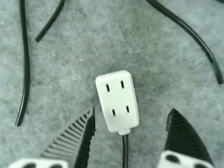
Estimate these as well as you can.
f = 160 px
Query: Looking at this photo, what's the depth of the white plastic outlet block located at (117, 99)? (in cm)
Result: 12.1 centimetres or so.
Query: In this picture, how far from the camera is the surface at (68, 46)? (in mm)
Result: I'd say 131 millimetres.
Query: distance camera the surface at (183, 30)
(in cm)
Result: It's 13.6 centimetres away.
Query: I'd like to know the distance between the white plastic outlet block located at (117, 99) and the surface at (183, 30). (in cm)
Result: Estimated: 8.2 centimetres.
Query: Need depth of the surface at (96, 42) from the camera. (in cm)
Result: Roughly 13.2 centimetres.
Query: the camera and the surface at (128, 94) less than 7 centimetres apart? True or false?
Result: false
